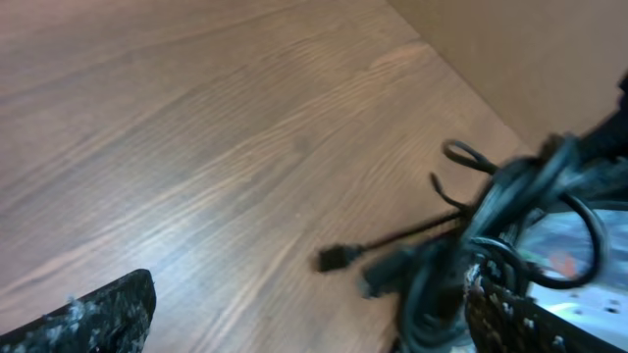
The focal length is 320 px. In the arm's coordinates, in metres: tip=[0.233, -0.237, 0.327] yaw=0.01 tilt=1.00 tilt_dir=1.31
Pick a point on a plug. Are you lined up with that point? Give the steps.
Plug: at (334, 258)
Spot straight below the gripper: (201, 331)
Offset right in the picture: about 0.172 m
Offset up in the picture: about 0.103 m
Picture right, in the arm's axes = (cos(yaw), sin(yaw)) = (cos(0.01), sin(0.01)) = (1.000, 0.010)
Picture up, in the arm's axes = (-sin(yaw), cos(yaw)) = (-0.010, 1.000)
Move = offset right * picture right + offset up * picture up = 0.172 * (1.000, 0.010) + 0.103 * (-0.010, 1.000) = (0.171, 0.105) m
Goal = tip + move = (0.233, -0.237) + (0.171, 0.105) = (0.404, -0.132) m
Distance to move = sqrt(0.171^2 + 0.105^2) = 0.201 m
Lined up (within 0.02 m)? 0.201 >= 0.02, so no
